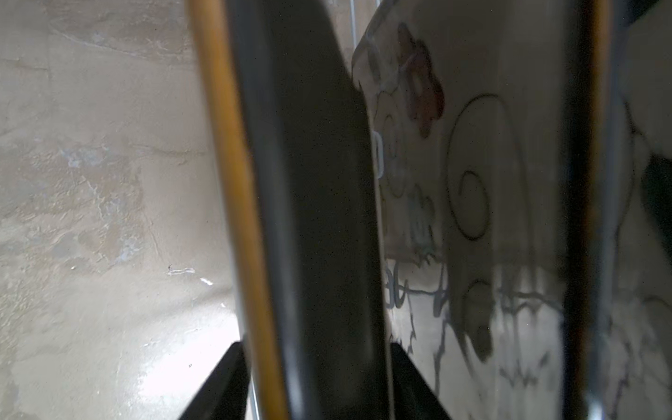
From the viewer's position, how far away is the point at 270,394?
7.0cm

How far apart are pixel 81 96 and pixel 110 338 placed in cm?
14.7

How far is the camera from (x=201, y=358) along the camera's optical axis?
9.49 inches

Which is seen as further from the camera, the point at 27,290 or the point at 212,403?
the point at 27,290

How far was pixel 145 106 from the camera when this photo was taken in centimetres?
19.2

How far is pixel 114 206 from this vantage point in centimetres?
19.4

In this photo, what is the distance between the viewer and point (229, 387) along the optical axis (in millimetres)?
75

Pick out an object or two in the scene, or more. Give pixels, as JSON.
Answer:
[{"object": "end square plate", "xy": [311, 154]}]

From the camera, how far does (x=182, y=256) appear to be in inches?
8.69

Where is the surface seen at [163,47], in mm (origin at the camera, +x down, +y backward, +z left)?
(-100, -191, 114)

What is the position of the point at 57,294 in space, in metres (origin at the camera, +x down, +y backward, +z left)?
(0.049, -0.187, 0.172)

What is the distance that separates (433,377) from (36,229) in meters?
0.233

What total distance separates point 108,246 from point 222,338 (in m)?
0.106

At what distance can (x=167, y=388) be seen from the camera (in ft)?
0.760

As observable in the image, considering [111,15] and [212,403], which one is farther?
[111,15]

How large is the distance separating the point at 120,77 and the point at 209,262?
5.12 inches

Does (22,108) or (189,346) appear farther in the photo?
(189,346)

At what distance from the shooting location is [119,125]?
0.613 feet
